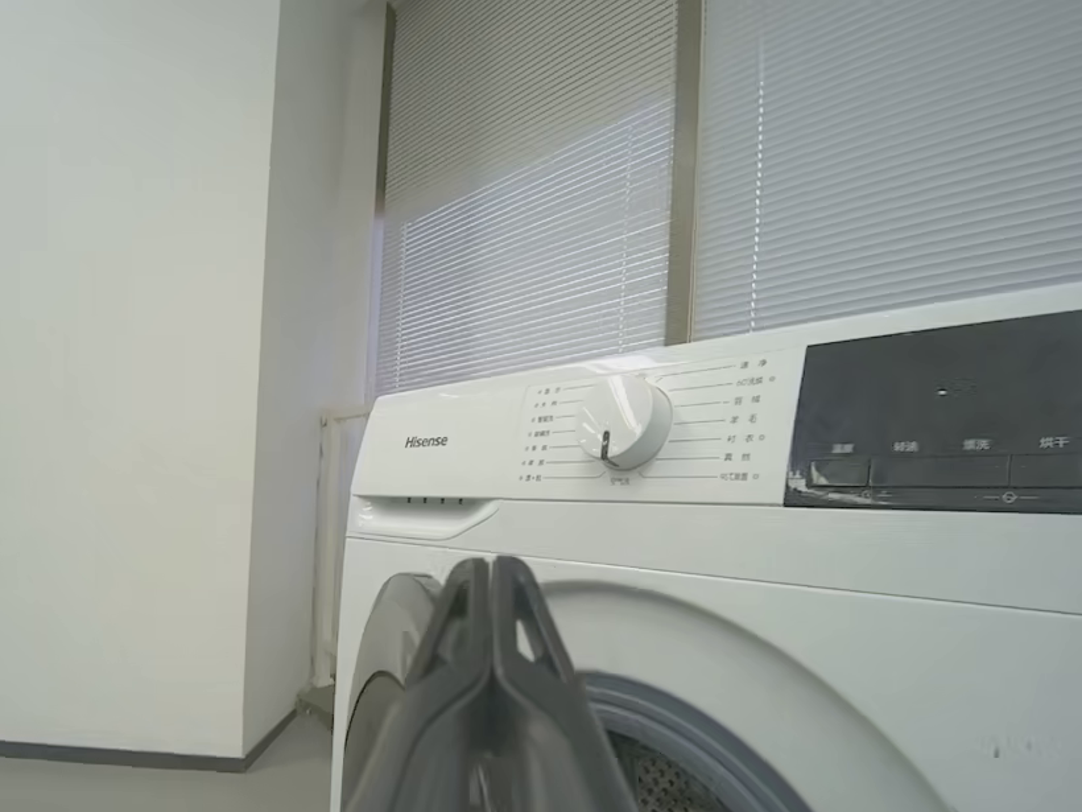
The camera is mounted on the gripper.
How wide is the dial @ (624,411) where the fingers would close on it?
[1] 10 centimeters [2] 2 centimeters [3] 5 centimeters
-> 3
